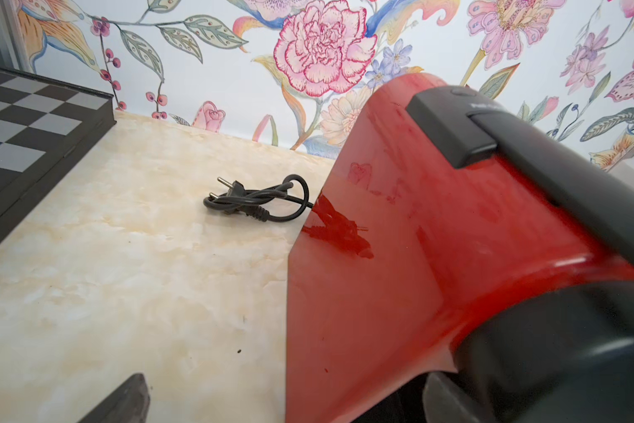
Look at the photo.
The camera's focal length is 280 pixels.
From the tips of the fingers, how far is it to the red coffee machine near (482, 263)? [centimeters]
~7.5 cm
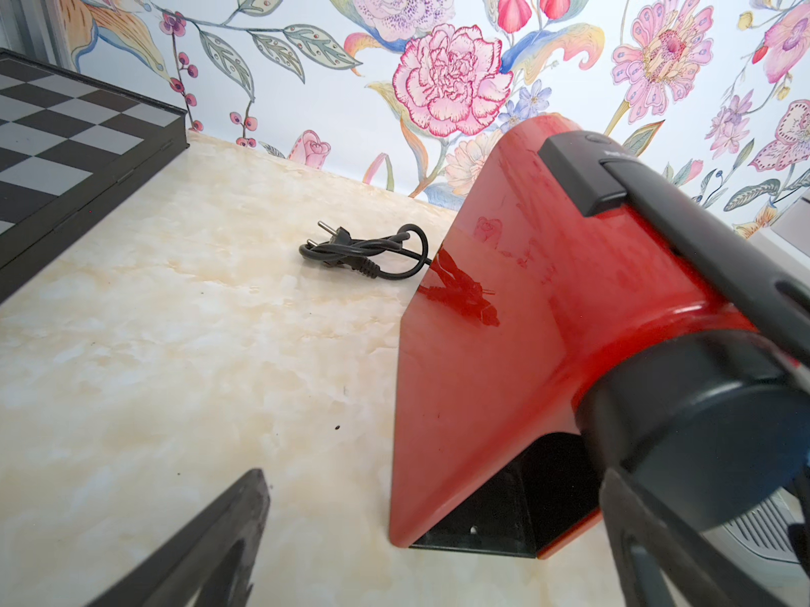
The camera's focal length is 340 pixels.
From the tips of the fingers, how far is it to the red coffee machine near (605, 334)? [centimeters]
~6.4 cm
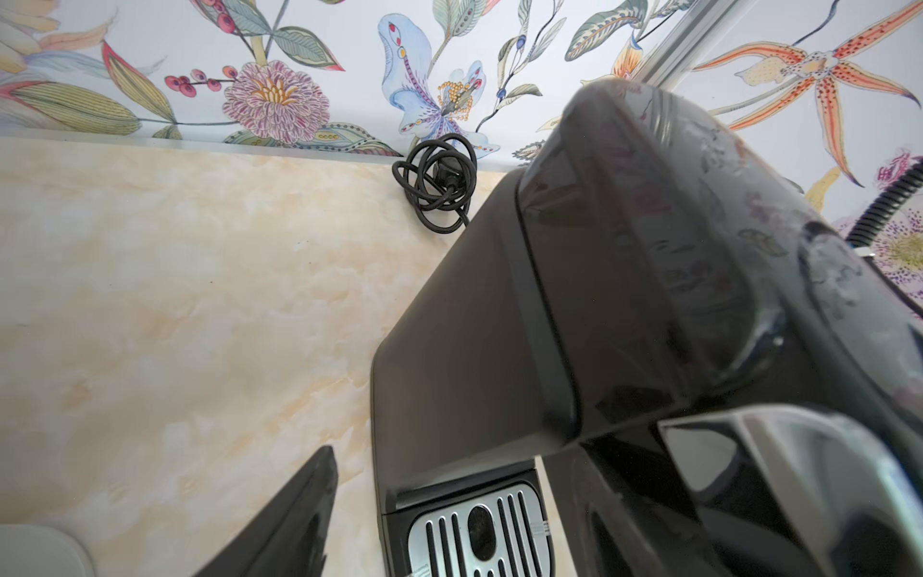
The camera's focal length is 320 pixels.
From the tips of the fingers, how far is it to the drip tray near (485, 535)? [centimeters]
~16.5 cm
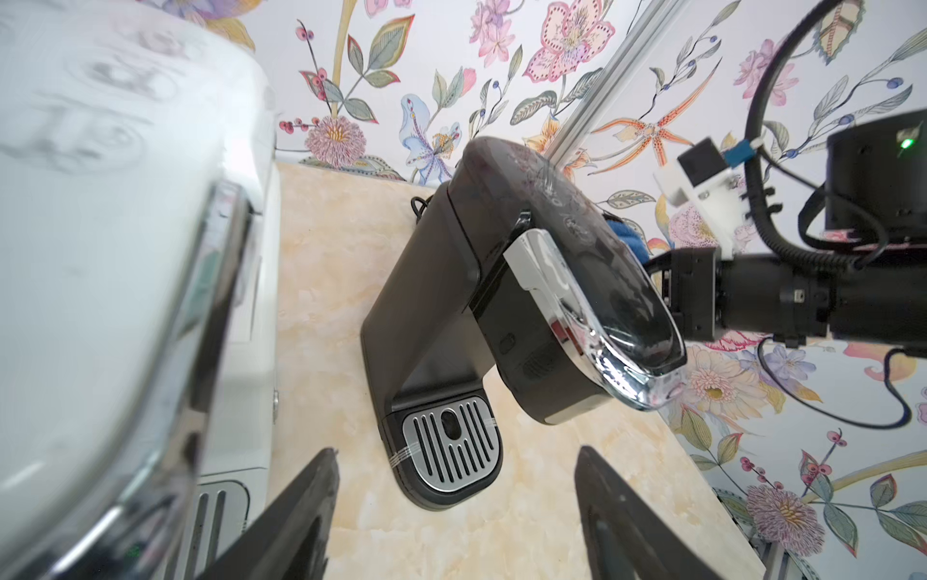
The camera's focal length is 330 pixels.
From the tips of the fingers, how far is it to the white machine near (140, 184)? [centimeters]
~11.0 cm
